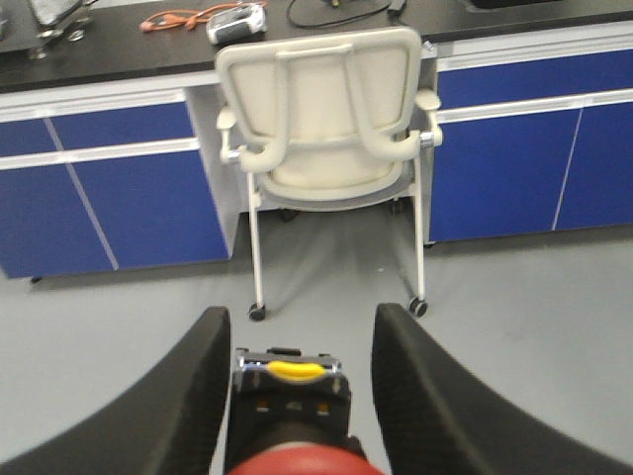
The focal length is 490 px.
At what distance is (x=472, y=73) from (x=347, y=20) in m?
0.367

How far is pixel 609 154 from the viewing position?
1.401 meters

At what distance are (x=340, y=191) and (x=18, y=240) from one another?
1.078m

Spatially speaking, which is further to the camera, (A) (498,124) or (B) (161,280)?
(B) (161,280)

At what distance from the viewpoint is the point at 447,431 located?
0.068m

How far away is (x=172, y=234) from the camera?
157.7cm

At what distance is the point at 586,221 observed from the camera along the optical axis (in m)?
1.552

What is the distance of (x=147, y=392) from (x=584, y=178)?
5.317ft

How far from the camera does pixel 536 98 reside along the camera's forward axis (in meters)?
1.293

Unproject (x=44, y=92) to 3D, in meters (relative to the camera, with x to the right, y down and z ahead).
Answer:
(-0.673, -0.319, 1.277)

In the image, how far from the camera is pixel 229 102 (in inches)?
43.77

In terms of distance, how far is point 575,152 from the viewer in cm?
139.7

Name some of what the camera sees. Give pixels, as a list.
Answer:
- red-capped switch [297, 461]

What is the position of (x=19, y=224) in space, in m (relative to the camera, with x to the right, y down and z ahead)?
(-0.890, 0.026, 1.543)

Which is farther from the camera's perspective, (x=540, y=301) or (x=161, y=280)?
(x=161, y=280)

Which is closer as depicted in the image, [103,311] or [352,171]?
[352,171]

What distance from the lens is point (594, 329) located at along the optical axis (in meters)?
1.345

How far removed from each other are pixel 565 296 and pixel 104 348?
138.4 centimetres
